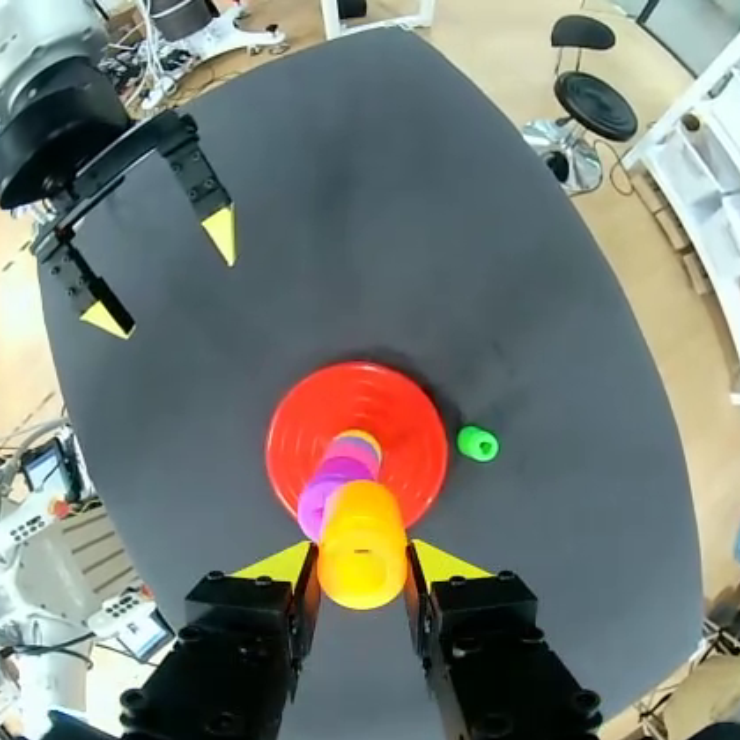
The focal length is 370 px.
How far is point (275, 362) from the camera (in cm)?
35.7
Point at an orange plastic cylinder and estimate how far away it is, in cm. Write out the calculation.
Location: (363, 559)
Endpoints: (319, 545), (406, 545)
Apparent size = 406 - 319 = 87 px
Actual size ≈ 2.3 cm
Distance from the camera = focal length × actual size / apparent size = 370 × 2.3 / 87 = 9.8 cm
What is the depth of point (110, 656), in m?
1.17
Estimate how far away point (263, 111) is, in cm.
34.9
